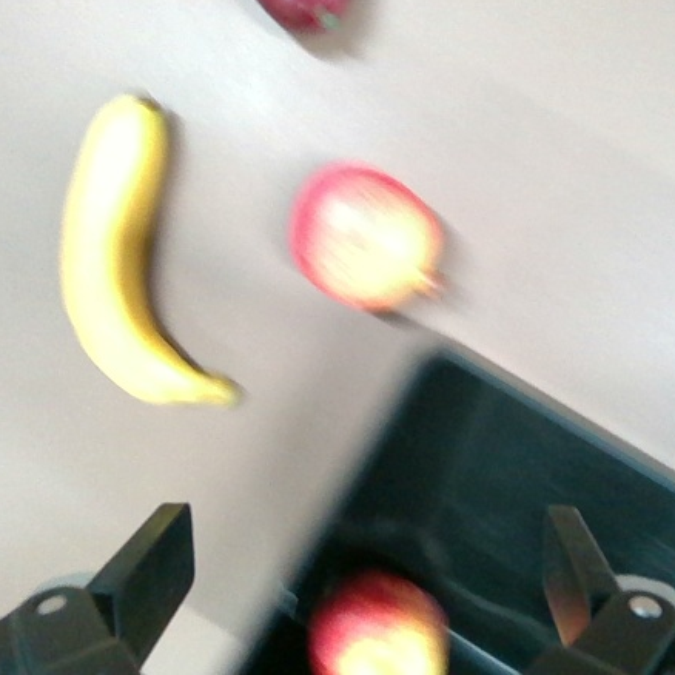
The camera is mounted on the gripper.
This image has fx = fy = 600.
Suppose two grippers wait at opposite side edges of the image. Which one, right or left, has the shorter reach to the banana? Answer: left
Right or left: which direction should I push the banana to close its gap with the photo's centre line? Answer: right
